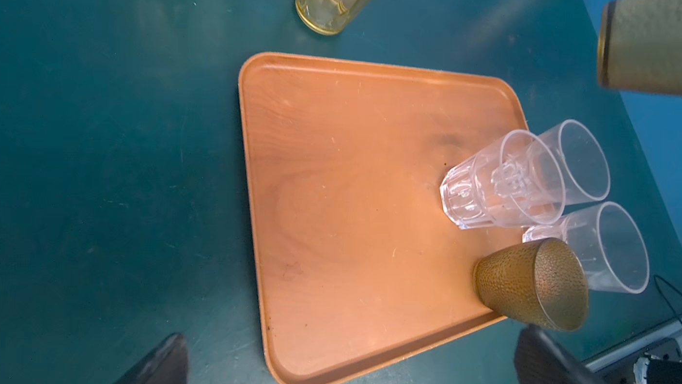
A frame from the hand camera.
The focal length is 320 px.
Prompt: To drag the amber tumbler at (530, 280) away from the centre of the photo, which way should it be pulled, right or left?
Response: Right

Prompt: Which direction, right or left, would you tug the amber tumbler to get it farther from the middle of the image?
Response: Right

